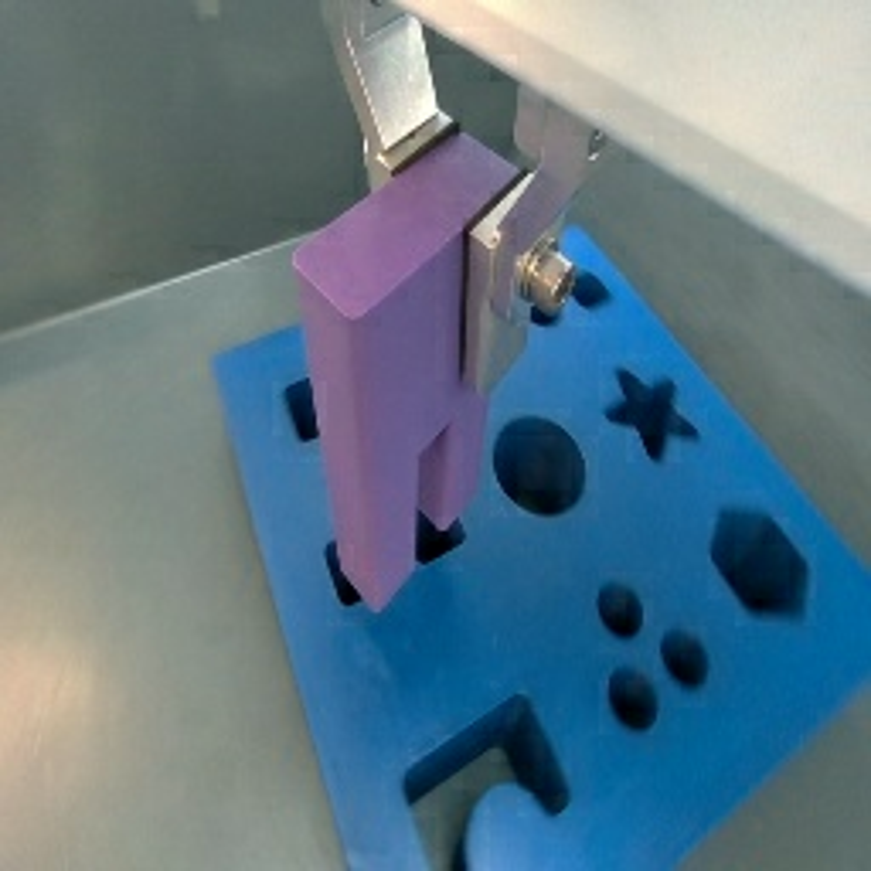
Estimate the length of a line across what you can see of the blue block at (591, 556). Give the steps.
Real span ≈ 23.2 cm
Edge pixels: (285, 644), (802, 496)
Span in the image = √((802 − 285)² + (644 − 496)²) = 538 px
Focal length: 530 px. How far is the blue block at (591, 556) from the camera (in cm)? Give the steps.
Depth = focal length × real span / span in the image = 530 × 23.2 / 538 = 22.9 cm
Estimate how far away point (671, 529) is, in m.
0.23
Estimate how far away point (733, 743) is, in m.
0.19
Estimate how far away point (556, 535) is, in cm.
22.5
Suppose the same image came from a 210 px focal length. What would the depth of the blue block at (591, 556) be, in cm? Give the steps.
Depth = focal length × real span / span in the image = 210 × 23.2 / 538 = 9.1 cm
